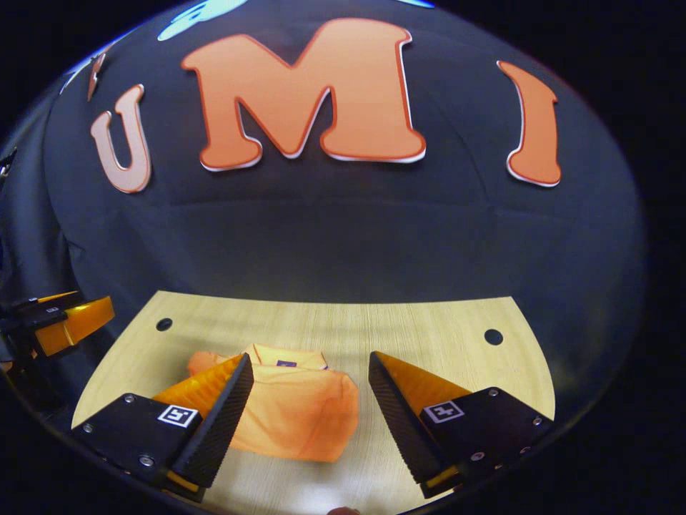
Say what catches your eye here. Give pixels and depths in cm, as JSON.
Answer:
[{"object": "booth wall", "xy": [303, 236], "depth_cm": 42.7}]

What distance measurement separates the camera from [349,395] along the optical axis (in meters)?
0.333

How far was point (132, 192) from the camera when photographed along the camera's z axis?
1.109 feet

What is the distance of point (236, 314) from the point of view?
1.720 feet

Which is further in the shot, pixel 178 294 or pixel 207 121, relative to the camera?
pixel 178 294

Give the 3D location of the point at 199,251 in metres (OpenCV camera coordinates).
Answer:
(-0.333, -0.018, 0.460)

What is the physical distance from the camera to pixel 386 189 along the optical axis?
35.2 centimetres

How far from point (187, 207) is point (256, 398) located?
0.441 metres

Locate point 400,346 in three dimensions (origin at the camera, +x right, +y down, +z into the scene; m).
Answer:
(0.127, 0.207, 0.439)

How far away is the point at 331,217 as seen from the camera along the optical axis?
39.5cm

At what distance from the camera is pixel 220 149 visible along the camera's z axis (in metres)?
0.299

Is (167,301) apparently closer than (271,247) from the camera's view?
No

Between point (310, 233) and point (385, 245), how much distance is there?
0.472 ft

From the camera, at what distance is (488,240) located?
40.2cm

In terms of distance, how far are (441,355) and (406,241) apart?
273 mm

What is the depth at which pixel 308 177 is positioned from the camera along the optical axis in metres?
0.344

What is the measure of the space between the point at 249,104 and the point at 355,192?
233 mm
